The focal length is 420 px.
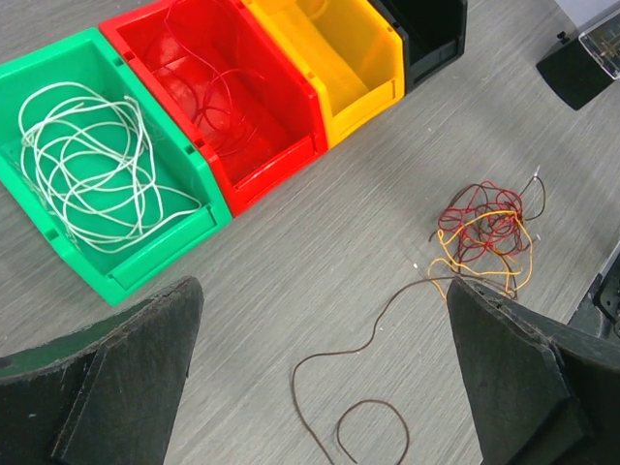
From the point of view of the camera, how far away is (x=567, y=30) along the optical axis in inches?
24.94

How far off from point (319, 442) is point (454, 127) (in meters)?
0.394

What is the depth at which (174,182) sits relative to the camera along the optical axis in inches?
15.79

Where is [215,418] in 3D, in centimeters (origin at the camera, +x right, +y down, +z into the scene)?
(-8.1, 16.1, 36.5)

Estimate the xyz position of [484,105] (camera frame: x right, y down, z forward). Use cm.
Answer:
(23.4, -17.0, 54.3)

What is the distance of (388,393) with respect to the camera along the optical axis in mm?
411

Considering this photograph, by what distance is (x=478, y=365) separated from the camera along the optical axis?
11.7 cm

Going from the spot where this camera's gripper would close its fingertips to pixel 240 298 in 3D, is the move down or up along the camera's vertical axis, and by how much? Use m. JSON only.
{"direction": "down", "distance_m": 0.043}

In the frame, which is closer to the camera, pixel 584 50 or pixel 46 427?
pixel 46 427

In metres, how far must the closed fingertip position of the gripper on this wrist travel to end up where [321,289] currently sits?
0.273

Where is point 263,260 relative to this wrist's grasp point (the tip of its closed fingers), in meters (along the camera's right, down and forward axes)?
(-0.051, 0.008, 0.262)

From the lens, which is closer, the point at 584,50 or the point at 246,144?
the point at 246,144

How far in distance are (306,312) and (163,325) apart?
0.991 ft

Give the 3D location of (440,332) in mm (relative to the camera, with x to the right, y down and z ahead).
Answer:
(141, 108, 442)

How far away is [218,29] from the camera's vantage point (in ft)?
1.369

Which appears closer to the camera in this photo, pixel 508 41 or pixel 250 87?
pixel 250 87

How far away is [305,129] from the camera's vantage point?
41.3 cm

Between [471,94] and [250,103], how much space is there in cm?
29.7

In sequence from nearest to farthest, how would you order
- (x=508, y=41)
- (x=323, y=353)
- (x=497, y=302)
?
(x=497, y=302)
(x=323, y=353)
(x=508, y=41)

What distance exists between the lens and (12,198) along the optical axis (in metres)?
0.367

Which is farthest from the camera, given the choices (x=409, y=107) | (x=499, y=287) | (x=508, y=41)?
(x=508, y=41)

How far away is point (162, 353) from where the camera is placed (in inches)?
4.51

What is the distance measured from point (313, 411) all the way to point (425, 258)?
0.656ft

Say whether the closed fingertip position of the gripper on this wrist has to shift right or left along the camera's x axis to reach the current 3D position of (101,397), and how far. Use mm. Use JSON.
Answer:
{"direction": "left", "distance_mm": 48}

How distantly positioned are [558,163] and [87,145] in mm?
568

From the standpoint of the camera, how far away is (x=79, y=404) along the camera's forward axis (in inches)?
3.06

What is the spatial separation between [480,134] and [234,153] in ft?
1.043
